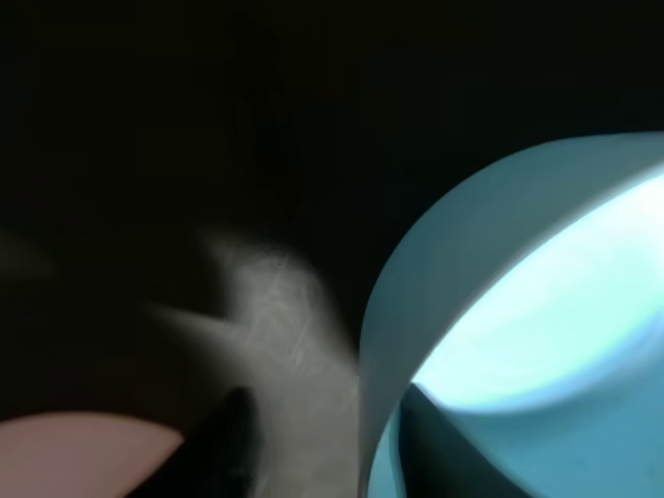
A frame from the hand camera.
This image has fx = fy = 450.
Q1. distance camera the spot at x=423, y=199
A1. Around 106 millimeters

Q2. Let me check the distance from the spot at x=121, y=140 to the spot at x=169, y=347.
A2. Around 52 millimeters

Q3. Using depth, how far is the spot at x=305, y=324 from the spot at x=0, y=140?
A3. Around 77 millimeters

Q4. the depth at the spot at x=305, y=324?
A4. Around 115 millimeters

